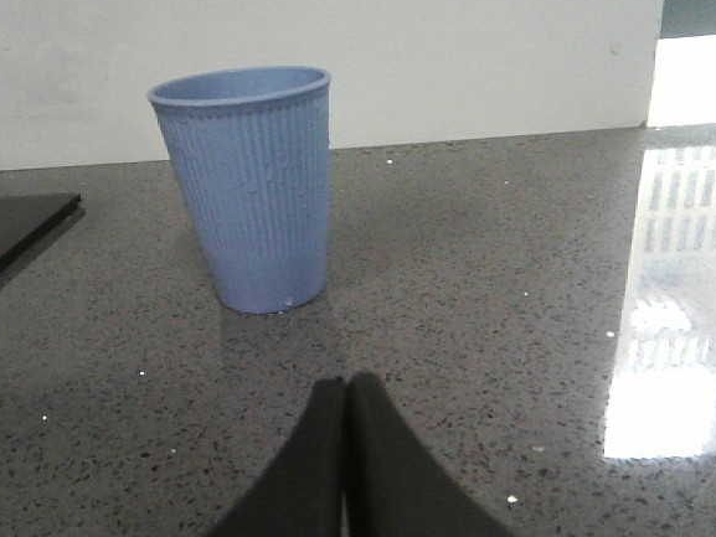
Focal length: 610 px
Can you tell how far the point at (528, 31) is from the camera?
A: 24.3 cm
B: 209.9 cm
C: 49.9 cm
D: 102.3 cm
C
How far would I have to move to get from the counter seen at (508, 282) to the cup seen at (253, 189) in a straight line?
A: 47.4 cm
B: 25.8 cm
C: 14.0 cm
C
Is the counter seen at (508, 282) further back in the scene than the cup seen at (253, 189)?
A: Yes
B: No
A
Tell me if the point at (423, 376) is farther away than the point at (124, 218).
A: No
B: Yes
A
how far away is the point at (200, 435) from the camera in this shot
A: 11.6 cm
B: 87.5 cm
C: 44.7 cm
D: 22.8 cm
D
